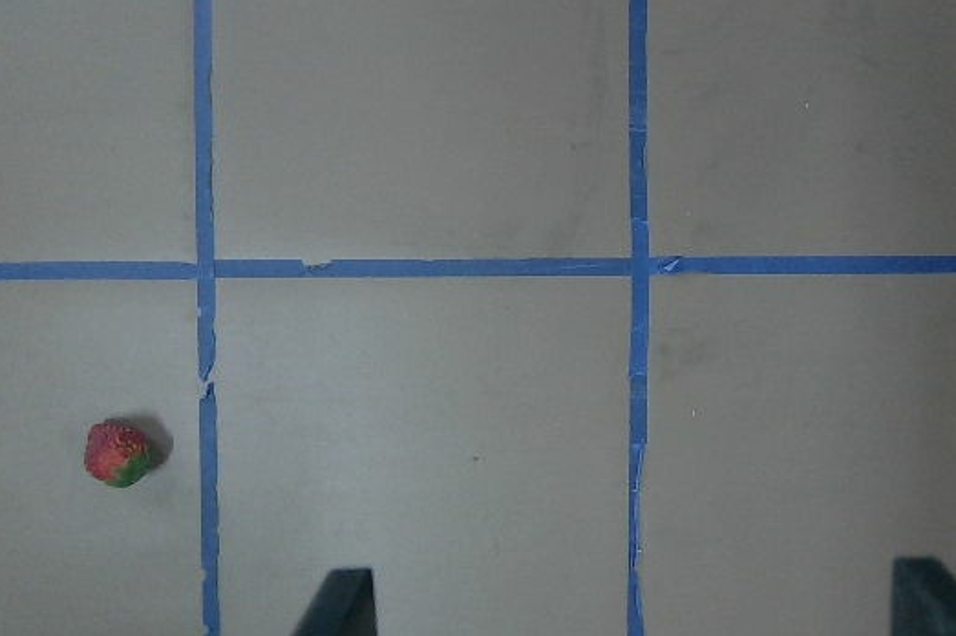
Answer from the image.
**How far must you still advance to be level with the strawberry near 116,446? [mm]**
Roughly 285 mm ahead of the tips.

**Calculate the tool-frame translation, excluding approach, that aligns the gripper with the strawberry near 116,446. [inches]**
You'd move 10.0 in left and 2.5 in down.

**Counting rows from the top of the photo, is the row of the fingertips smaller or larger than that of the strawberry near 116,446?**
The row number is larger for the fingertips.

